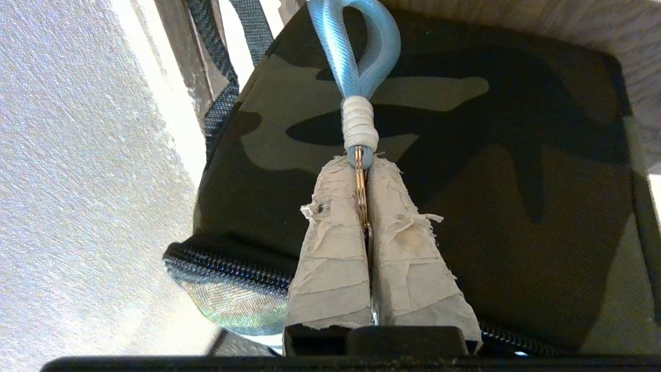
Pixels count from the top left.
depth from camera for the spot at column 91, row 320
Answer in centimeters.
29.3 cm.
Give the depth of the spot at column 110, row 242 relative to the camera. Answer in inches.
10.9 in.
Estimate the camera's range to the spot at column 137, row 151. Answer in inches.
10.6 in.
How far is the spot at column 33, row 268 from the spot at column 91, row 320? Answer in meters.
0.096 m.
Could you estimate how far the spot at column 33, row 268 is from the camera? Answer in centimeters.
22.2 cm.
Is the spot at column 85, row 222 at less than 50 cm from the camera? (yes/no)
Yes.
